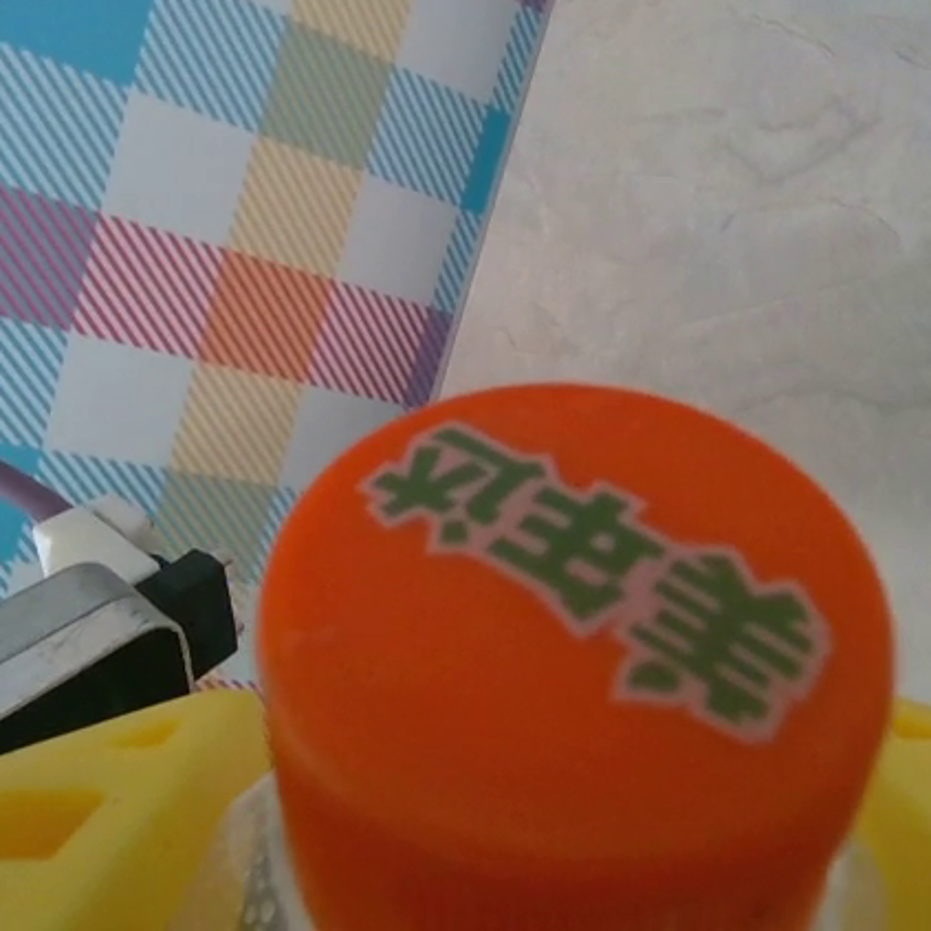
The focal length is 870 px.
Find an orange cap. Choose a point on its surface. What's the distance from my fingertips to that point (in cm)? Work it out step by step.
Where the fingertips would meet: at (527, 732), depth: about 9.3 cm
Orange cap: at (575, 634), depth: about 6.0 cm
Forward = object depth - fingertip depth = 6.0 - 9.3 = -3.3 cm
Right of the fingertips: about 0.3 cm
Down from the fingertips: about -1.9 cm
Straight-line distance = sqrt(forward^2 + right^2 + down^2) = sqrt((-3.3)^2 + 0.3^2 + (-1.9)^2) = 3.8 cm
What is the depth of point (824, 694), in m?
0.06
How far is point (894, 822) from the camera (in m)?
0.07
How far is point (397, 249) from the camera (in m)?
0.71
